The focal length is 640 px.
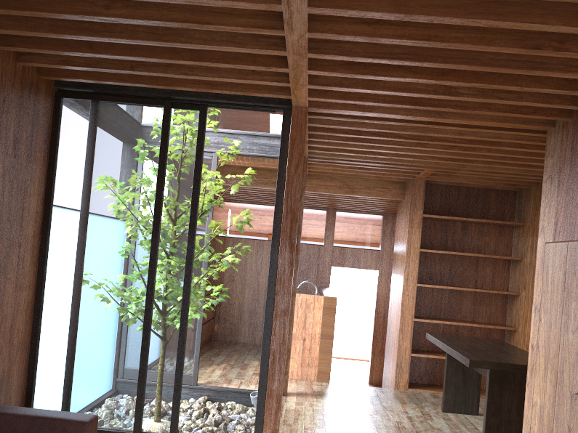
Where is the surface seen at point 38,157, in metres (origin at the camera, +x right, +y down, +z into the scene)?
(-1.58, -0.37, 4.06)

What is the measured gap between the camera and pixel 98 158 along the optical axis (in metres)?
4.22

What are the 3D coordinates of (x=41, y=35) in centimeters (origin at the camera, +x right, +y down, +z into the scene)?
(-121, -88, 318)

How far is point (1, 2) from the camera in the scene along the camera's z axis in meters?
2.85

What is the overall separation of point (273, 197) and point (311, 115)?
14.8 feet

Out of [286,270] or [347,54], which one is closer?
[347,54]

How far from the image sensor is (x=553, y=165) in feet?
13.3

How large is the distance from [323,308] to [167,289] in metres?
3.08

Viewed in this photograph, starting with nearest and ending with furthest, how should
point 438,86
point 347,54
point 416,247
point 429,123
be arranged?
point 347,54 < point 438,86 < point 429,123 < point 416,247

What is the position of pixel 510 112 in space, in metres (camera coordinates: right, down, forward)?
(1.32, -0.62, 3.88)

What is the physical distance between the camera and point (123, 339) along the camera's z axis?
414cm

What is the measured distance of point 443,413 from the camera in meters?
5.97

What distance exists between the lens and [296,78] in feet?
11.5

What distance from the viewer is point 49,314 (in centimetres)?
416

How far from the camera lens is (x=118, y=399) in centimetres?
412

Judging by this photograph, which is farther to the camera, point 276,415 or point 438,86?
point 276,415

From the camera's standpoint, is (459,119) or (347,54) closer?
(347,54)

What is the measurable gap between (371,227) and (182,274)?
5.72 m

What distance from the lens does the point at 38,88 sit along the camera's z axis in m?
3.99

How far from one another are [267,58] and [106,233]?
164 centimetres

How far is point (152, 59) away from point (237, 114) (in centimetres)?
292

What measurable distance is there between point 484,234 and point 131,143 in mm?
4573

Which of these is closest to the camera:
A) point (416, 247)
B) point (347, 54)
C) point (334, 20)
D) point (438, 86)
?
point (334, 20)
